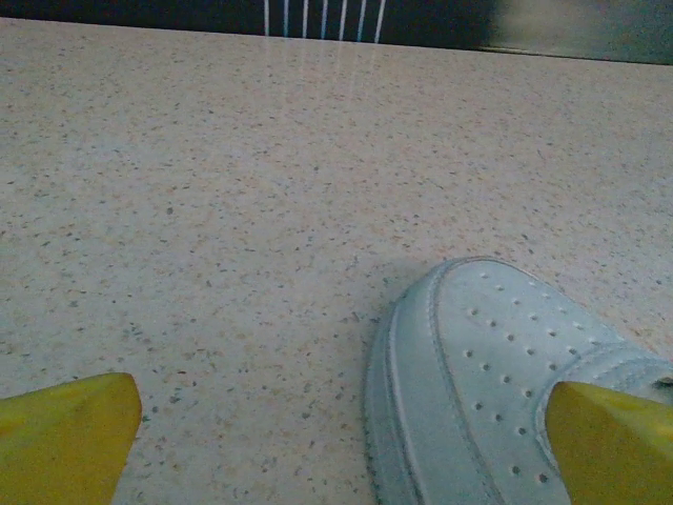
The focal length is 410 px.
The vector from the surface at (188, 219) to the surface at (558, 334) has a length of 188 millimetres.
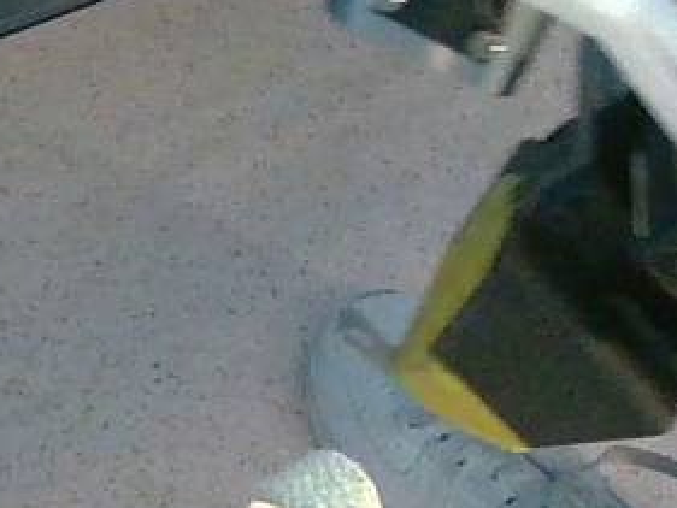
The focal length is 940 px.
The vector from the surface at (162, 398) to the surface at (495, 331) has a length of 272 millimetres.
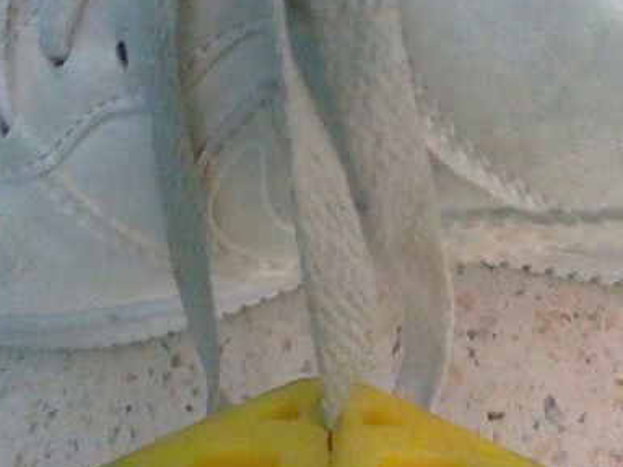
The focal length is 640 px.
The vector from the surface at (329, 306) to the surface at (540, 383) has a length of 82 millimetres.
